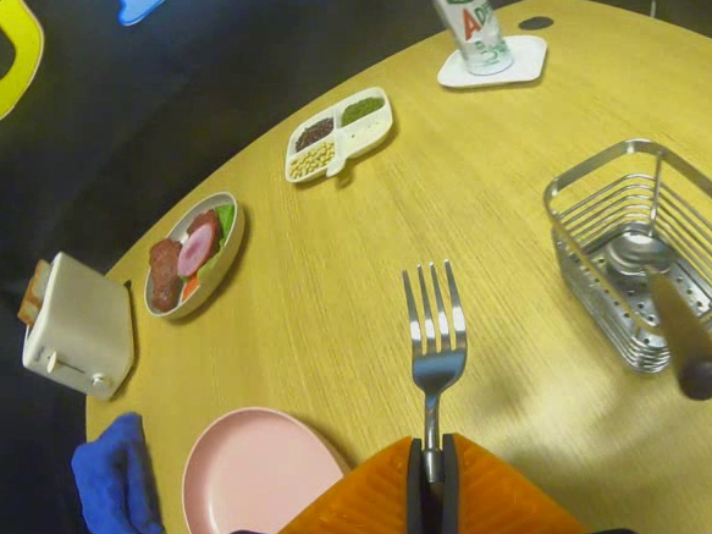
Say whether the point at (180, 275) sits closer to the lens than the point at (470, 183) does. Write 1 for yes and 0 for no. 0
Depth to the point at (263, 309), please. In mm, please. approximately 382 millimetres
What's the front-to-back distance from the point at (589, 92) to the point at (259, 36), relative to the camera? In mm, please. approximately 207 millimetres
What depth does the camera see the point at (612, 124) at? In mm, please. approximately 288 millimetres
I'd like the distance from the camera to the point at (474, 510). In mm, please. approximately 84 millimetres
Distance of the point at (180, 275) relative to the point at (263, 309)? In mm, please. approximately 170 millimetres
How far off is the point at (612, 124) from the point at (474, 510)? In mm, please. approximately 364 millimetres
